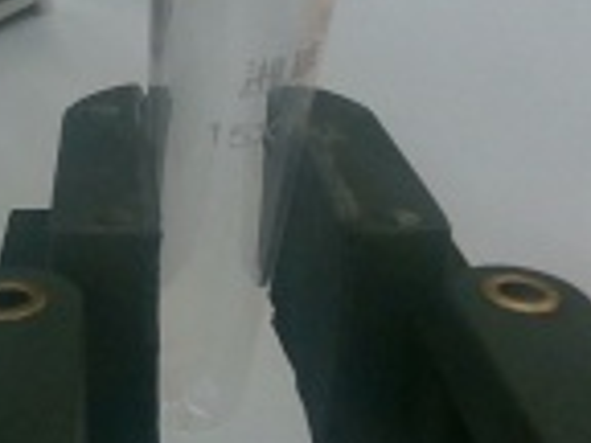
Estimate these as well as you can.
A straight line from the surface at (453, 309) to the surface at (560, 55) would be 27 centimetres long.
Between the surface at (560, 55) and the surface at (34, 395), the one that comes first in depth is the surface at (34, 395).
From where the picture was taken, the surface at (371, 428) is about 9 centimetres away.
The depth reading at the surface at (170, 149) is 8 centimetres.
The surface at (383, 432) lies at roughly 9 centimetres from the camera.
